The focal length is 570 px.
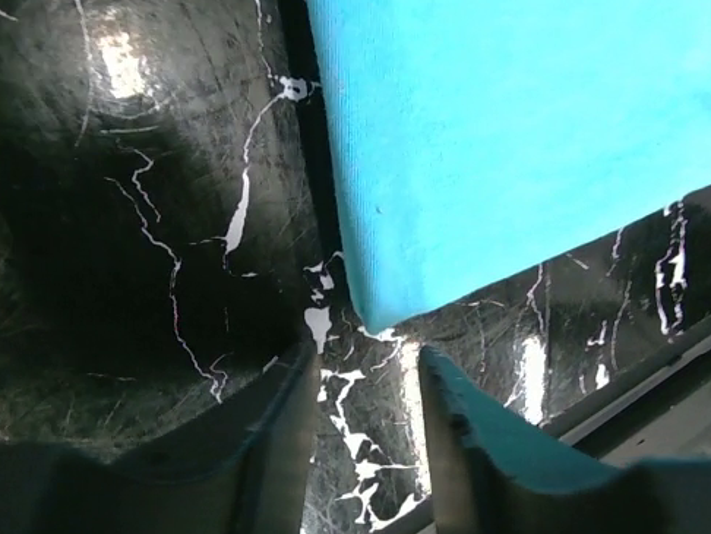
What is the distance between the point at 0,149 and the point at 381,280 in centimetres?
8.3

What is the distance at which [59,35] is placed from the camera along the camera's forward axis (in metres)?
0.103

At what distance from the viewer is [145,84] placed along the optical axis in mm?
112

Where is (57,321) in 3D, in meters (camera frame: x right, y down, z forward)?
(-0.061, 0.011, 0.118)

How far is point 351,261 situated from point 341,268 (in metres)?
0.011

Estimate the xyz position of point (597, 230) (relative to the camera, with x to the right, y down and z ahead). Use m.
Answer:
(0.077, -0.012, 0.179)

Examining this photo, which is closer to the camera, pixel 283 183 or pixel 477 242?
pixel 283 183

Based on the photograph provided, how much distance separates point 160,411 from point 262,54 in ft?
0.278

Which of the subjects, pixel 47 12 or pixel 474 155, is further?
pixel 474 155

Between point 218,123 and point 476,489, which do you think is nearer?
point 476,489

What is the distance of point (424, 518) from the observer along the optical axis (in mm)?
206

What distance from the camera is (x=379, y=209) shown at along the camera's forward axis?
134 mm

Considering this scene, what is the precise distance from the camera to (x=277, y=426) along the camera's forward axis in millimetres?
97

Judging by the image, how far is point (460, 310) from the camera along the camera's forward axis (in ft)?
0.581

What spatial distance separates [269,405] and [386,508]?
110 mm

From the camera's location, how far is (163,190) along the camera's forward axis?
120mm

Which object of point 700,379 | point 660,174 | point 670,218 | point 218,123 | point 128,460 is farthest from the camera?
point 700,379

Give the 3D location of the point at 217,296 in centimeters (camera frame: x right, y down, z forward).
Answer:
(-3.2, 0.7, 13.4)

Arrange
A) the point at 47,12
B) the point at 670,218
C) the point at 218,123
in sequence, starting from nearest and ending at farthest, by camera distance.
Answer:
the point at 47,12 → the point at 218,123 → the point at 670,218

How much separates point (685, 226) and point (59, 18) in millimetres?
228

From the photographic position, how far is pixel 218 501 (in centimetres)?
6.3

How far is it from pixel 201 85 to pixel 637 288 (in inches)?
7.33

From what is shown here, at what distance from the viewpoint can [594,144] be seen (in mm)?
166
